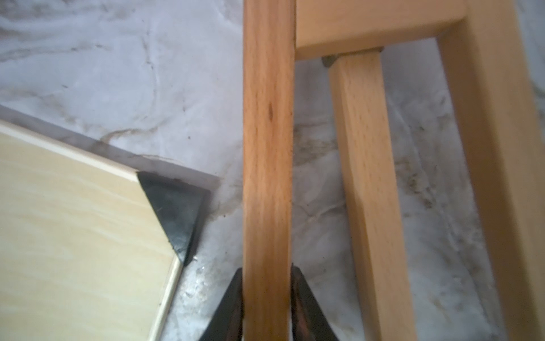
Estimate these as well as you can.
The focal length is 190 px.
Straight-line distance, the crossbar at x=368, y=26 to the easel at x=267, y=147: 56 millimeters.
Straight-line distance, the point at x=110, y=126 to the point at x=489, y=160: 166 millimeters.
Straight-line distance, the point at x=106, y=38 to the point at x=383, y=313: 177 millimeters.
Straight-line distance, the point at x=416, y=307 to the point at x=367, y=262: 49 millimeters.
